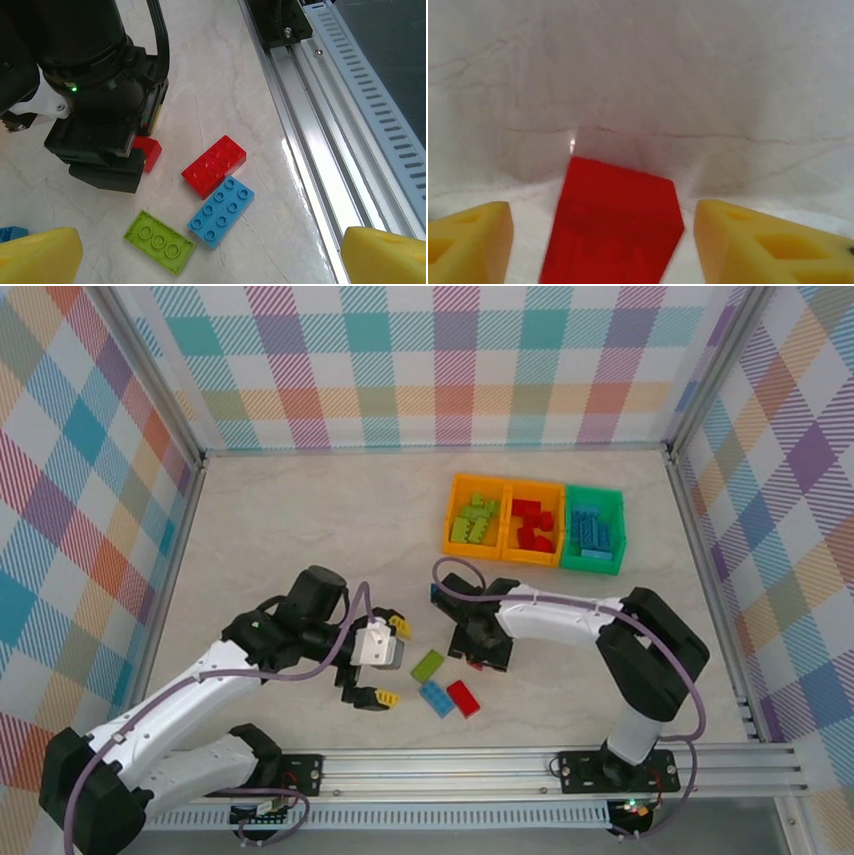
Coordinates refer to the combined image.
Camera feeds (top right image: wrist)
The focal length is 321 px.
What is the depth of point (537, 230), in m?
0.11
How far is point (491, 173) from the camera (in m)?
0.10
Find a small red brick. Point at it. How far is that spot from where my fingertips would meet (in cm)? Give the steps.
Where the fingertips would meet: pixel (602, 216), depth ≈ 9.3 cm
Small red brick: pixel (613, 217), depth ≈ 7.8 cm
Forward = object depth − fingertip depth = 7.8 − 9.3 = -1.5 cm
Right of the fingertips ≈ 0.3 cm
Down from the fingertips ≈ -0.5 cm
Distance = √(forward² + right² + down²) = √((-1.5)² + 0.3² + (-0.5)²) = 1.6 cm
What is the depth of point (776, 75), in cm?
8.6
